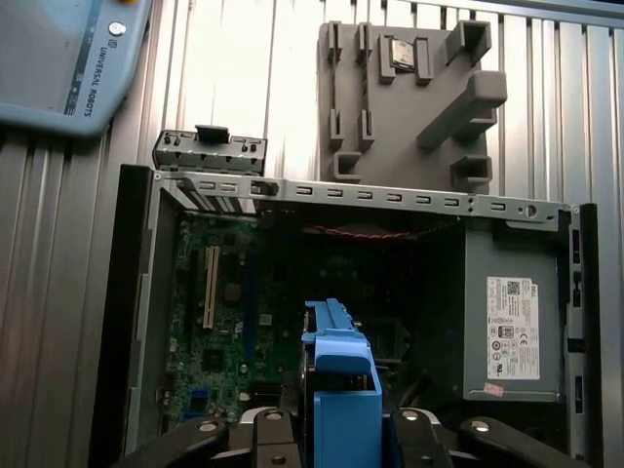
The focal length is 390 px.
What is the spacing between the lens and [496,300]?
0.975 feet

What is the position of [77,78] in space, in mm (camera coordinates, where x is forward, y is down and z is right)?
(410, -173, -252)

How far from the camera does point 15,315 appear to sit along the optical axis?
40.9 centimetres

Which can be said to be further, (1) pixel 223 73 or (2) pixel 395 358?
(1) pixel 223 73

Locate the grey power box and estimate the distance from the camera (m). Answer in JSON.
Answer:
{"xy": [512, 323], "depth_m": 0.296}

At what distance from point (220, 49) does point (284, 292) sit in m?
0.303

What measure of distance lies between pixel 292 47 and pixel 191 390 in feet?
1.358

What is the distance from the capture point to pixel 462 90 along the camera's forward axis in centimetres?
48.3

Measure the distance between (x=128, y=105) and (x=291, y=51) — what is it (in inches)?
8.07

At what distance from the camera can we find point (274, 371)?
1.346ft

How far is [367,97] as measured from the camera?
17.59 inches

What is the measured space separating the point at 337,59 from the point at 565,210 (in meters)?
0.304

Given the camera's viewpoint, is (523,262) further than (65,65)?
No

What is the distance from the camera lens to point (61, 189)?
427 millimetres

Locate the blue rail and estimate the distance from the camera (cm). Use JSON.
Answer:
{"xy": [336, 370], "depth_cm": 12.1}

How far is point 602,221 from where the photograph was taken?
49.1 cm

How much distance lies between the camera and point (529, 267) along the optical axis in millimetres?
302

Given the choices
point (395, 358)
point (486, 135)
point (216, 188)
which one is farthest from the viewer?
point (486, 135)

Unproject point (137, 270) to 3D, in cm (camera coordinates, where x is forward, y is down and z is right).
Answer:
(25.7, 2.1, -11.7)
